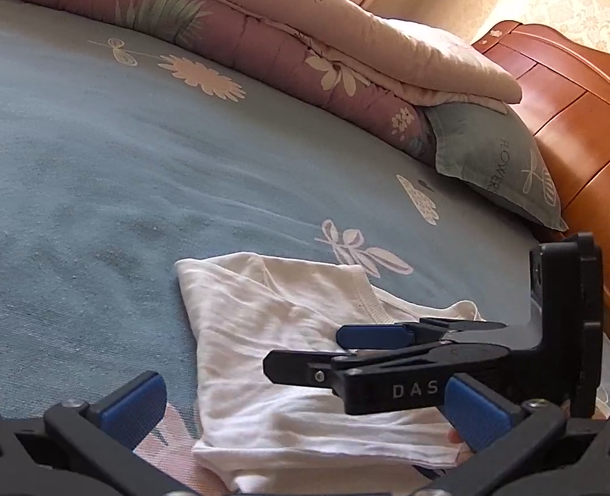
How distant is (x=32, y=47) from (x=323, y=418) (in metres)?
0.549

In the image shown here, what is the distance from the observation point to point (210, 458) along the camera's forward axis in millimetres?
183

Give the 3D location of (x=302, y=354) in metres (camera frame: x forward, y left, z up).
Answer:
(0.221, 0.001, -0.056)

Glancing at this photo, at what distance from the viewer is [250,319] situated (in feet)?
0.924

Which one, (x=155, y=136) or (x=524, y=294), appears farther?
(x=524, y=294)

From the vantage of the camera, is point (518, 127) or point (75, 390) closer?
point (75, 390)

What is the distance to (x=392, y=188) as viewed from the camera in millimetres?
657

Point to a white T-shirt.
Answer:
[289, 341]

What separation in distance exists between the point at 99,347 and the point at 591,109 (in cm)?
135.3

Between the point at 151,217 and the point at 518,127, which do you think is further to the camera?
the point at 518,127

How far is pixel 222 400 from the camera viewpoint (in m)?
0.216

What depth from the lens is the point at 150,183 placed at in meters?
0.347

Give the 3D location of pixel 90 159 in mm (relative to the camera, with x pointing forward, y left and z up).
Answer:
(323, 180, 76)

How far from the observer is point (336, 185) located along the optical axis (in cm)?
55.2

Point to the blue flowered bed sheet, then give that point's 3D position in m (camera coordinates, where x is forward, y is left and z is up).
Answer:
(23,186), at (0.258, 0.202, 0.047)

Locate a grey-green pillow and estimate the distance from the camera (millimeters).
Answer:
(490,156), 848 millimeters

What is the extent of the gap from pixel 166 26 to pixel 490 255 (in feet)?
2.304

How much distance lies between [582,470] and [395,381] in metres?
0.124

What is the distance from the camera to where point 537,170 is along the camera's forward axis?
3.019ft

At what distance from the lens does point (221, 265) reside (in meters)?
0.311
